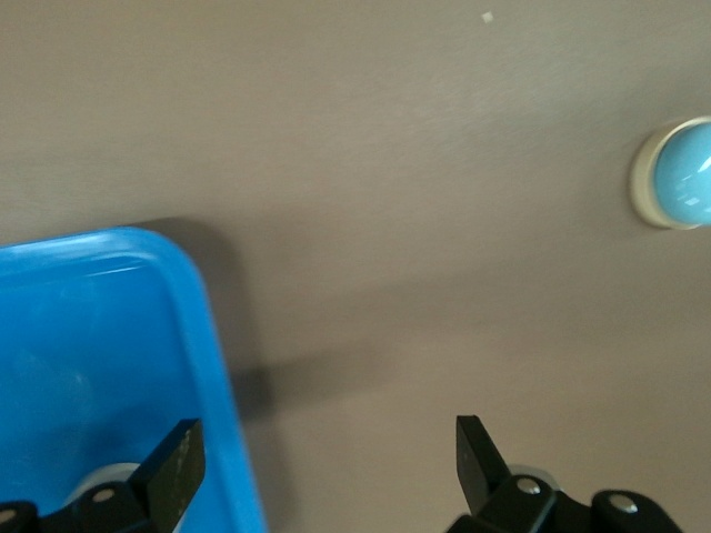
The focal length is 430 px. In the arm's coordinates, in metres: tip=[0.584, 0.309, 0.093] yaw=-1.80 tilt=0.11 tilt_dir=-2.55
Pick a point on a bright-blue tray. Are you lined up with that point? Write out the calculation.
Bright-blue tray: at (109, 352)
Where the gripper would land: (325, 336)
Error right in the image ≈ -0.122 m
Error up in the image ≈ -0.002 m
Image right, in the arm's axes = (cos(yaw), sin(yaw)) = (cos(-1.80), sin(-1.80)) = (-0.227, -0.974)
Image up, in the arm's axes = (-sin(yaw), cos(yaw)) = (0.974, -0.227)
Move = error right × image right + error up × image up = -0.122 × (-0.227, -0.974) + (-0.002) × (0.974, -0.227) = (0.026, 0.119) m
New position = tip + move = (0.584, 0.309) + (0.026, 0.119) = (0.610, 0.428) m
Length of the move = √(0.026² + 0.119²) = 0.122 m
Lined up (within 0.02 m)? 0.122 ≥ 0.02, so no
